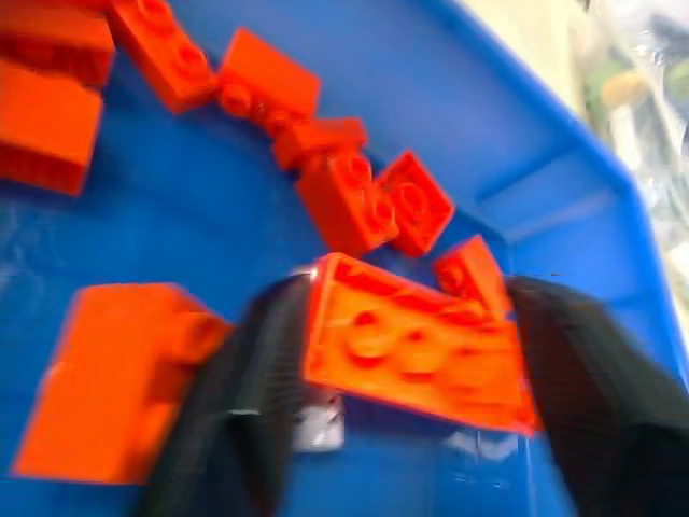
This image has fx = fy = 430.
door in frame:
No.
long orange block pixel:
(415,361)
